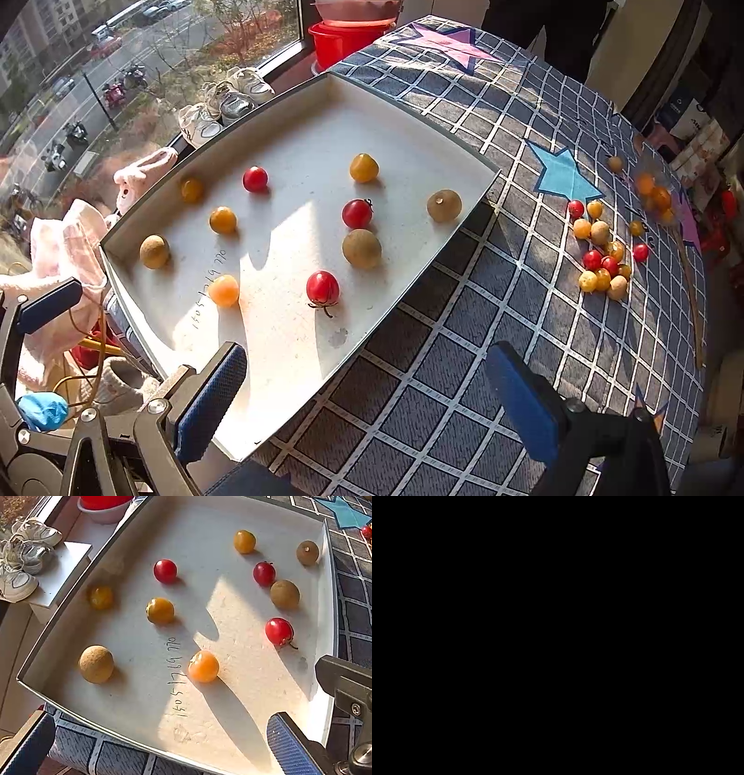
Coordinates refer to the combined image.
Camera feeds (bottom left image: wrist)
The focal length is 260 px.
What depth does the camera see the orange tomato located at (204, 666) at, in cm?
17.1 cm.
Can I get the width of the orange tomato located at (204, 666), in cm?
2.3 cm.
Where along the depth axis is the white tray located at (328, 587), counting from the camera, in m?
0.195 m.
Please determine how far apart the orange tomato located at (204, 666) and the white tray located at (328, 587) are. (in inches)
5.6 in.
